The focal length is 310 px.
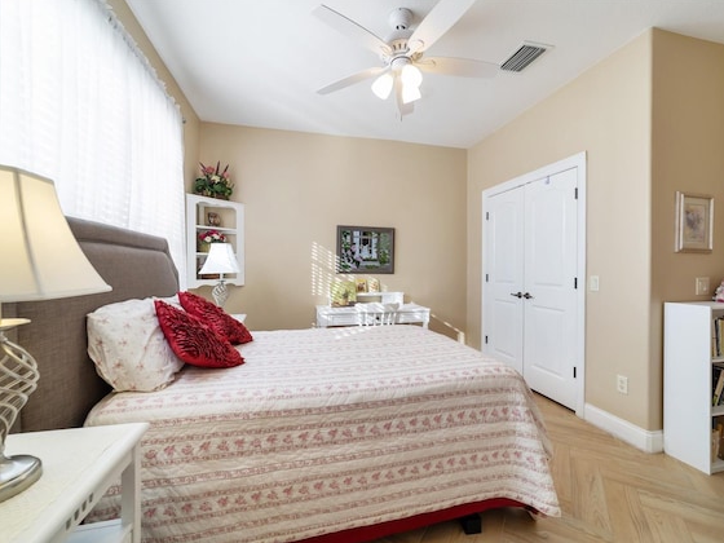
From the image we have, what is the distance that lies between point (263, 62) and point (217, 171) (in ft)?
4.44

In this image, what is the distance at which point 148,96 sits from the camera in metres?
2.10

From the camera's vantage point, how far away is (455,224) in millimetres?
4066

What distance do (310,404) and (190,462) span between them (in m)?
0.43

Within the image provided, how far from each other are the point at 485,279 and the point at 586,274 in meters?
1.34

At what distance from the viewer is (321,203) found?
12.2 feet

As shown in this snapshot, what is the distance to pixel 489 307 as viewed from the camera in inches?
145

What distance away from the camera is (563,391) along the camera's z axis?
8.74 feet

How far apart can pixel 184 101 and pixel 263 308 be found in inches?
85.1

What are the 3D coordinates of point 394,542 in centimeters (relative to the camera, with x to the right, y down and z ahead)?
(15, 118, 136)

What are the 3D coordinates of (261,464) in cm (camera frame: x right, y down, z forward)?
(-36, 69, 113)

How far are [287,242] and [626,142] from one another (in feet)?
10.3

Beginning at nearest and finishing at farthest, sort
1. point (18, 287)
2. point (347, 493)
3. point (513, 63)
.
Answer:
1. point (18, 287)
2. point (347, 493)
3. point (513, 63)

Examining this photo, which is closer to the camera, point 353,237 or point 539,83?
point 539,83

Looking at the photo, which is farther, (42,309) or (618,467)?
(618,467)

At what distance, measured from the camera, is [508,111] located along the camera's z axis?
309 centimetres

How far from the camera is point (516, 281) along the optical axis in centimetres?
325

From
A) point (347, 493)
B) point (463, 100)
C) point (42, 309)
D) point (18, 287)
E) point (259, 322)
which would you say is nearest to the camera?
point (18, 287)

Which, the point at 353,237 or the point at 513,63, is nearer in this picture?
the point at 513,63

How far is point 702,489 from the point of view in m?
1.67

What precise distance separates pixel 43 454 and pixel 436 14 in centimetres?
217

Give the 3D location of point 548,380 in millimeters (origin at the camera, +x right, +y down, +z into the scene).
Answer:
(1723, 1002, 2827)

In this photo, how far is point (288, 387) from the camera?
1.24m
